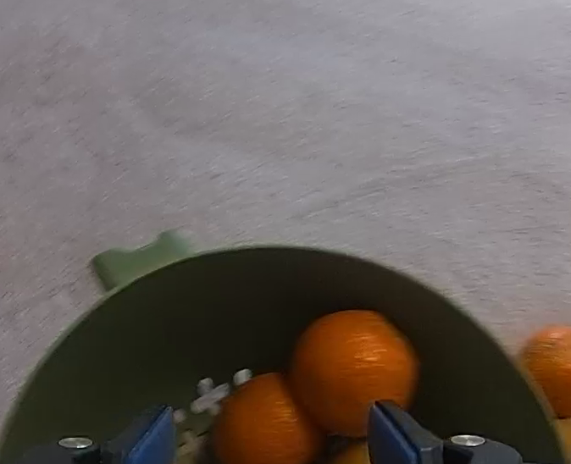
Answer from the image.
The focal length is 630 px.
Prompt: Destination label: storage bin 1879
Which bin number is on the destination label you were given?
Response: The destination label says bin 1879.

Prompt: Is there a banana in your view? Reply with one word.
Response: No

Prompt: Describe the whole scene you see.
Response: A dark green bowl with holes in its base sits on a mottled grey surface, holding round orange fruit. More of the fruit is partly visible outside the bowl at the right edge. The tips of my gripper show along the bottom of the view.

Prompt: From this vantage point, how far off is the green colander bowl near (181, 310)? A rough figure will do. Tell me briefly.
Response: Around 22 centimeters.

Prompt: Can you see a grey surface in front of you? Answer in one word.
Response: Yes

